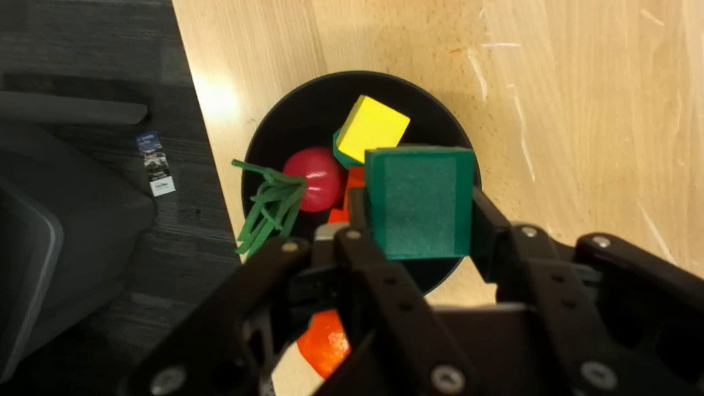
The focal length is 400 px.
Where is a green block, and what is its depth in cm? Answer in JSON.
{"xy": [419, 177], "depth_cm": 14.8}
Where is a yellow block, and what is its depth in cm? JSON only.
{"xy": [375, 125], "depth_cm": 26.5}
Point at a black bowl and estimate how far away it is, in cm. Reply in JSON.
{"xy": [299, 125], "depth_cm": 31.9}
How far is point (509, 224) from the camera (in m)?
0.135
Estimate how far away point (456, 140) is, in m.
0.273
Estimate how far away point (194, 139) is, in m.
1.326
